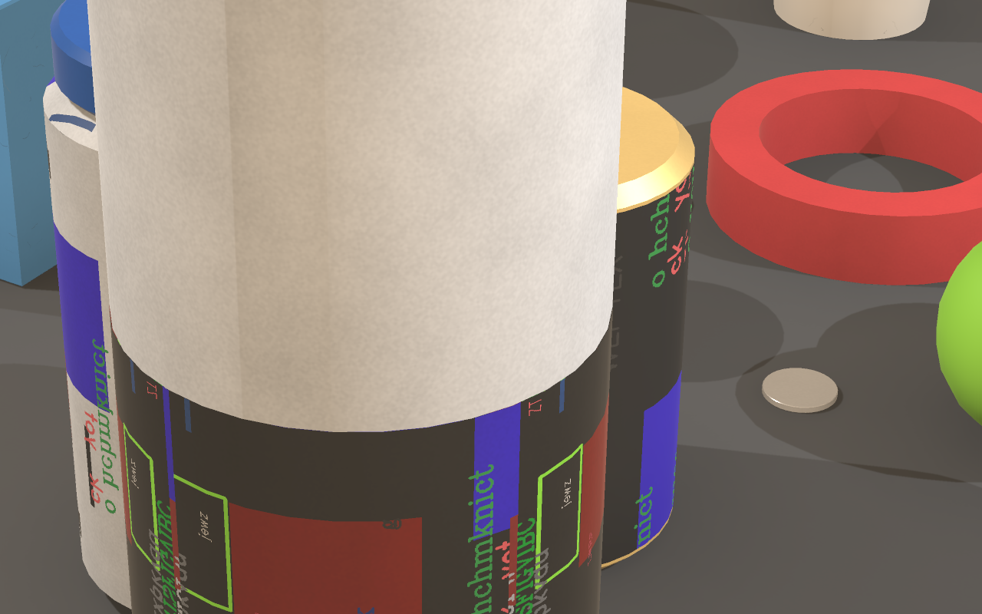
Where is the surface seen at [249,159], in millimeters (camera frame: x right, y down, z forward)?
(-37, -22, 369)

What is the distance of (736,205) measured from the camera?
0.768 m

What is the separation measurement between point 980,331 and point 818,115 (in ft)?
0.624

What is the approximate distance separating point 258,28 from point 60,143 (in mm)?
194

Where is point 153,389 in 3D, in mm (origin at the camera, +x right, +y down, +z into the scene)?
(-56, 14, 404)

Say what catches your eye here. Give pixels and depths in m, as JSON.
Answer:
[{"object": "coin", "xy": [799, 390], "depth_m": 0.693}]

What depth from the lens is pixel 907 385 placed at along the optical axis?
2.296 feet

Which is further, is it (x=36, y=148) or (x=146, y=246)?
(x=36, y=148)

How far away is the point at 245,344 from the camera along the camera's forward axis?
0.386 metres

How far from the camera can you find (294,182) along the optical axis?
36.9 centimetres

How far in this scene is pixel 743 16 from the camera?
0.931 m

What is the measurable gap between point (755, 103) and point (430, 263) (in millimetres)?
445

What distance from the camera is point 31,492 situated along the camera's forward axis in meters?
0.647

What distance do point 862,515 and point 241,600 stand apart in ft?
0.887

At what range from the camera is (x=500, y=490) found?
1.328 feet

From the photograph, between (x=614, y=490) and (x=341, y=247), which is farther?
(x=614, y=490)

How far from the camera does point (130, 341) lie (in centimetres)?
40.7

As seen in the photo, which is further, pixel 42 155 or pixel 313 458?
pixel 42 155
